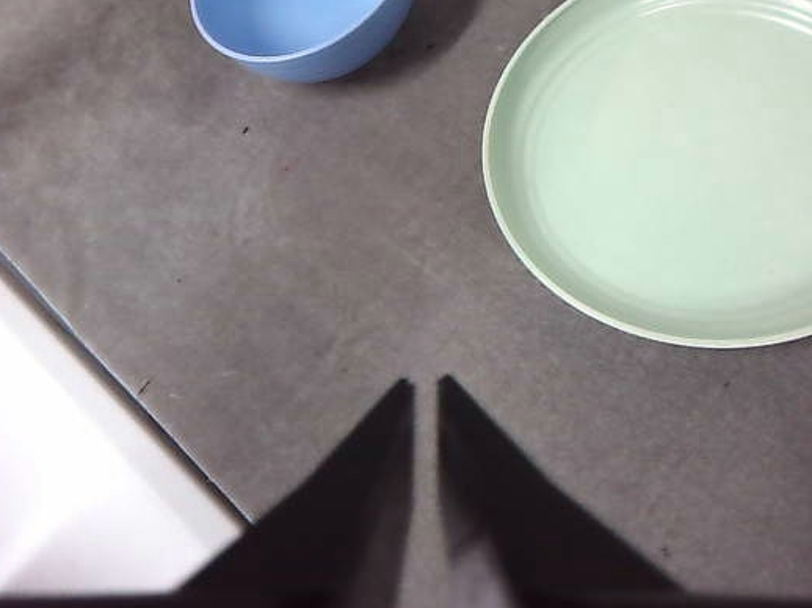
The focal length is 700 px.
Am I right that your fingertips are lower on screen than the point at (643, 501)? No.
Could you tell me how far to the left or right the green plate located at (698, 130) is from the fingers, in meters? Roughly 0.131 meters to the right.
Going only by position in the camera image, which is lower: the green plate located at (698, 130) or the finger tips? The finger tips are lower in the camera image.
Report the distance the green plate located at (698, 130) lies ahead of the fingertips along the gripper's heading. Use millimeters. Looks like 229 millimeters.
